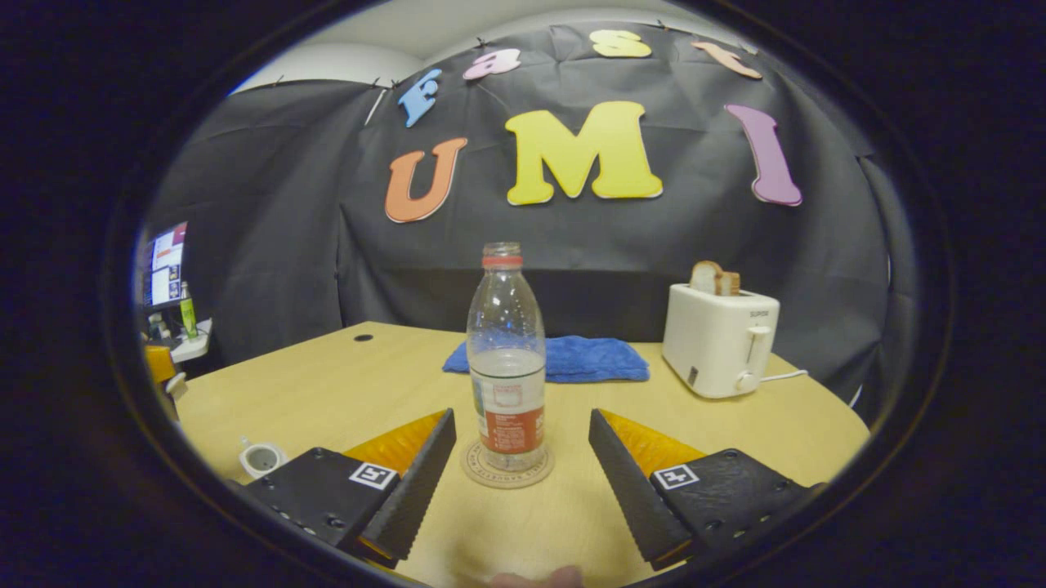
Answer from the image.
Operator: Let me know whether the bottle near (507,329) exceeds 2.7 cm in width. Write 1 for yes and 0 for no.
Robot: 1
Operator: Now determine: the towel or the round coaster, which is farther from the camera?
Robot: the towel
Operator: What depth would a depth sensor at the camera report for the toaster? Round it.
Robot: 25 cm
